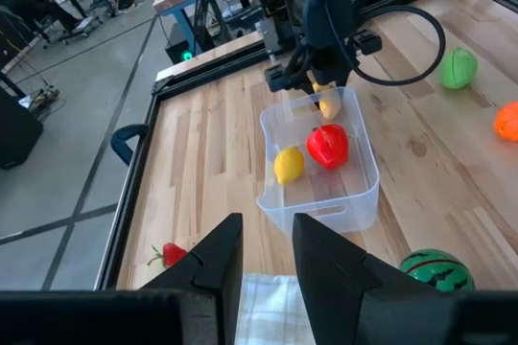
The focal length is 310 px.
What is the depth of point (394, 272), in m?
0.066
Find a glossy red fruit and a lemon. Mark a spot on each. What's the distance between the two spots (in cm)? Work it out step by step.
Glossy red fruit: pixel (326, 140), depth ≈ 44.3 cm
Lemon: pixel (291, 159), depth ≈ 46.9 cm
Difference in the image plane ≈ 5.4 cm
Depth difference = 46.9 - 44.3 = 2.6 cm
Total distance = √(difference in the image plane² + depth difference²) = √(5.4² + 2.6²) = 6.0 cm
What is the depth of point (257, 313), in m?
0.348
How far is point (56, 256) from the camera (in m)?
2.090
